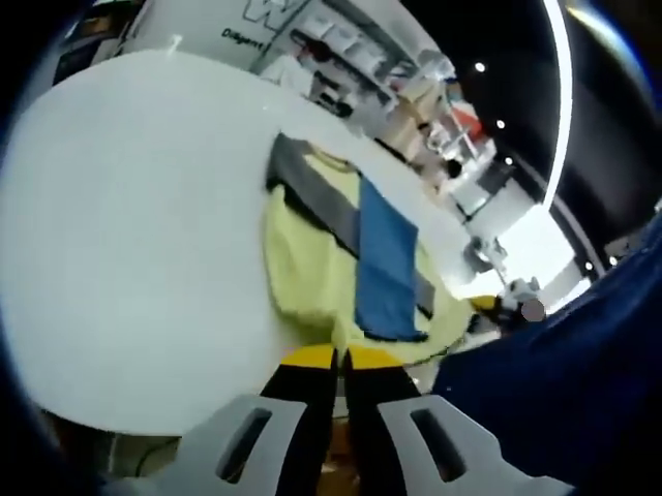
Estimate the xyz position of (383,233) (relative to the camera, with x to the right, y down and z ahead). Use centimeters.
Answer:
(7.5, -2.3, 34.8)

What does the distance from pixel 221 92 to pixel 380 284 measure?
537 millimetres

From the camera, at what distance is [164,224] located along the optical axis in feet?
0.43

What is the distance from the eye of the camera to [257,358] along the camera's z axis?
0.12 metres

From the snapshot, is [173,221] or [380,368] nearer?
[380,368]

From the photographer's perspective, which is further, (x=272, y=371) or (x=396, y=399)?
(x=272, y=371)

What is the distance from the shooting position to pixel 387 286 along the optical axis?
25.7cm

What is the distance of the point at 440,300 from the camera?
0.34 m

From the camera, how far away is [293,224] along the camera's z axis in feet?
0.72

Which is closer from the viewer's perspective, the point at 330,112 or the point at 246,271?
the point at 246,271

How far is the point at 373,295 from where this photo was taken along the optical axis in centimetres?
23.2

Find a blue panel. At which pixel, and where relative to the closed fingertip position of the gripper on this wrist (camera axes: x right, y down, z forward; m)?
[385, 258], offset (0.069, -0.035, 0.170)

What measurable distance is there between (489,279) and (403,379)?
1.22m

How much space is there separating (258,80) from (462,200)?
190.85 inches

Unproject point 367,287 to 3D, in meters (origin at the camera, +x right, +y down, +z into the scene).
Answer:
(0.034, 0.044, 0.234)

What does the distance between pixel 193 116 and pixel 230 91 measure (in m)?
0.26

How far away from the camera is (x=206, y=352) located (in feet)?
0.34

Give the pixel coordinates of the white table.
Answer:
(136, 206)

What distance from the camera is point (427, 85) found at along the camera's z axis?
1.17 metres

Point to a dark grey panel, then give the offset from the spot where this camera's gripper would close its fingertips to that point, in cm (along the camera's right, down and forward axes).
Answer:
(321, 191), offset (-1.9, -12.9, 17.8)
